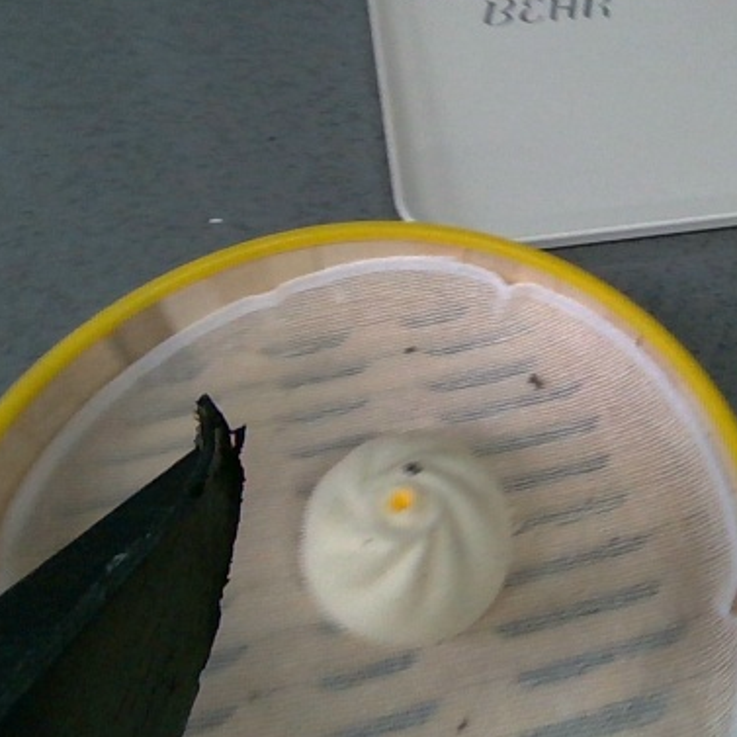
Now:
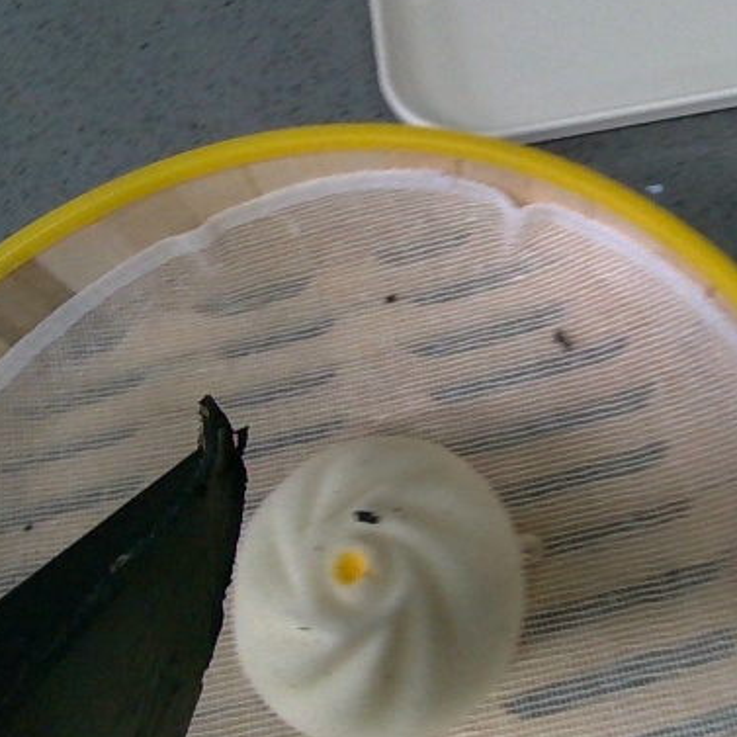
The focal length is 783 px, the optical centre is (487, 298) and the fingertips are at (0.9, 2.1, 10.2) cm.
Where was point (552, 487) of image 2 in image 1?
[528, 481]
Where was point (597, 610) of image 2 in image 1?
[559, 564]
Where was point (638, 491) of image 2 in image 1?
[588, 485]
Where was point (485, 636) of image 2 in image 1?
[487, 561]
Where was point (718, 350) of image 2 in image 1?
[645, 385]
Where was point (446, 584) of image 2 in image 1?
[462, 520]
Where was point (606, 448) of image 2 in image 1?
[567, 455]
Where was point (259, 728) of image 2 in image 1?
[314, 640]
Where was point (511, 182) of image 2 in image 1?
[503, 267]
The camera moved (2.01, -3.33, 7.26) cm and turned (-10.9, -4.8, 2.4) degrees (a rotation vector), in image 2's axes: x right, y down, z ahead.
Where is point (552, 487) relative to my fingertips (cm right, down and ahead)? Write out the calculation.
In image 1: (528, 481)
Lens distortion: small
Without the rotation = (528, 481) rotated by (10.9, 4.8, -2.4) degrees = (597, 326)
Disparity in y = 326 - 487 = -161 px
Pixels from centre = 326 - 298 = 28 px
Depth = (focal length * move down - pixels from centre * move ahead) / disparity = (783 * (-3.33) - 28 * 7.26) / (-161) = (-2607.39 - 203.28) / (-161) = -2810.67 / (-161) = 17.5 cm
Right of the camera = (x - centre x) * depth / focal length = (552 - 487) * 17.5 / 783 = 1.5 cm
Down from the camera = (y - centre y) * depth / focal length = (487 - 298) * 17.5 / 783 = 4.2 cm
Offset = (right, down, depth) - fingertips = (1.5, 4.2, 17.5) - (0.9, 2.1, 10.2) = (0.6, 2.1, 7.3) cm
Between the fingers? no
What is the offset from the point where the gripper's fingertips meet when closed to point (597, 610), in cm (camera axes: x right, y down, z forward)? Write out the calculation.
In image 1: (559, 564)
Lens distortion: small
Without the rotation = (559, 564) rotated by (10.9, 4.8, -2.4) degrees = (629, 404)
Disparity in y = 404 - 610 = -206 px
Pixels from centre = 404 - 298 = 106 px
Depth = (focal length * move down - pixels from centre * move ahead) / disparity = (783 * (-3.33) - 106 * 7.26) / (-206) = (-2607.39 - 769.56) / (-206) = -3376.95 / (-206) = 16.4 cm
Right of the camera = (x - centre x) * depth / focal length = (597 - 487) * 16.4 / 783 = 2.3 cm
Down from the camera = (y - centre y) * depth / focal length = (610 - 298) * 16.4 / 783 = 6.5 cm
Offset = (right, down, depth) - fingertips = (2.3, 6.5, 16.4) - (0.9, 2.1, 10.2) = (1.4, 4.4, 6.2) cm
Between the fingers? no
